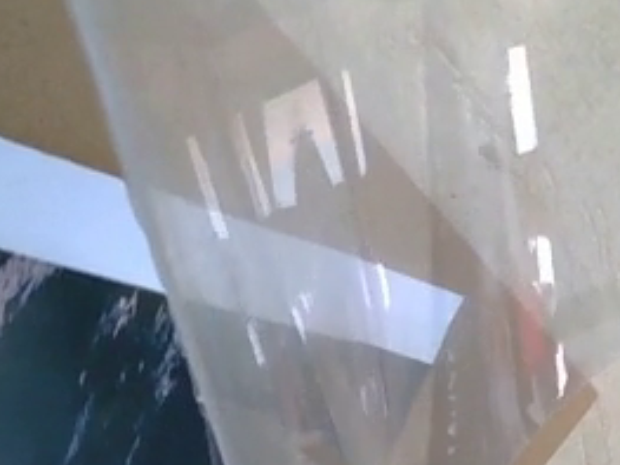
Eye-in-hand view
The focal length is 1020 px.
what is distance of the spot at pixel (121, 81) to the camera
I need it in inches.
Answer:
It's about 6.6 in away.
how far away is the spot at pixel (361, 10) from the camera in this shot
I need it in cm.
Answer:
18.8 cm.
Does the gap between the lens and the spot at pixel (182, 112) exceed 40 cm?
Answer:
No.
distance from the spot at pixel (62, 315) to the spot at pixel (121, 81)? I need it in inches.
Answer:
Straight line: 1.6 in.
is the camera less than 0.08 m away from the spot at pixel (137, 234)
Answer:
No.
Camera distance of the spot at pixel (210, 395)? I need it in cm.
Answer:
Looks like 19.6 cm.
